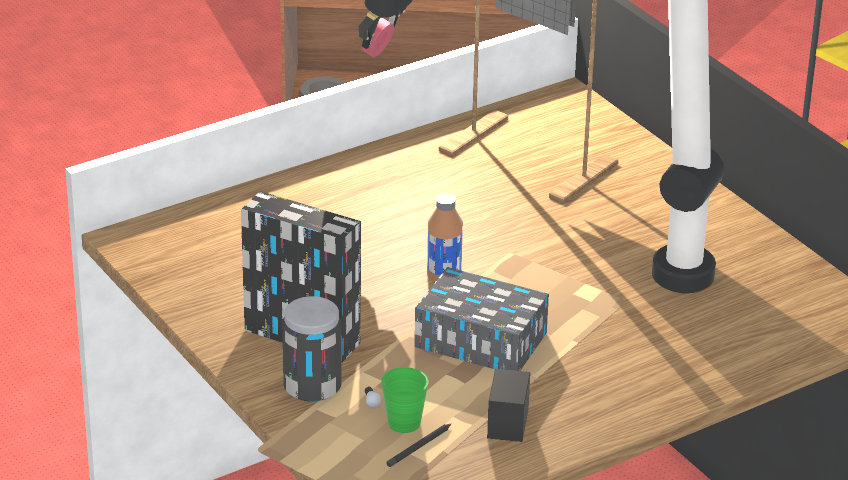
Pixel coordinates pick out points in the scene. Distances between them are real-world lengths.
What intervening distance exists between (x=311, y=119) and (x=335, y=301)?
1.867 feet

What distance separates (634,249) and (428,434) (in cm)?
59.7

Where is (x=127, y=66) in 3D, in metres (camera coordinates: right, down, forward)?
(-0.683, -0.400, 5.556)

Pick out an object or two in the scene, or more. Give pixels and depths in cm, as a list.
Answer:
- pen (418, 445): 343.6 cm

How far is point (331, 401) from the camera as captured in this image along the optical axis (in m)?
3.531

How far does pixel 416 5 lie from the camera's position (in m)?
5.156

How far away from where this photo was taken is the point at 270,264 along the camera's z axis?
358.0 cm

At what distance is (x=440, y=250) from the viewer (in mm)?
3754

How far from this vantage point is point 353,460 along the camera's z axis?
11.215 ft

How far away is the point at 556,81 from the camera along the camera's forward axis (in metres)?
4.316

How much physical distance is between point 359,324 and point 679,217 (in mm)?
526

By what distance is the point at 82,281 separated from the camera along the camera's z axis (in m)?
3.937

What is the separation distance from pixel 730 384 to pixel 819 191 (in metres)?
0.414

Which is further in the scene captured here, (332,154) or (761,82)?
(761,82)

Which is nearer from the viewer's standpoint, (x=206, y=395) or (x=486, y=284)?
(x=486, y=284)

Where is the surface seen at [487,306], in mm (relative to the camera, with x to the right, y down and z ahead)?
(95, 100, 3609)

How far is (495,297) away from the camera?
3629 mm

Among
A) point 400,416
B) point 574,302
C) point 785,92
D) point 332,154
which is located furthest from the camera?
point 785,92
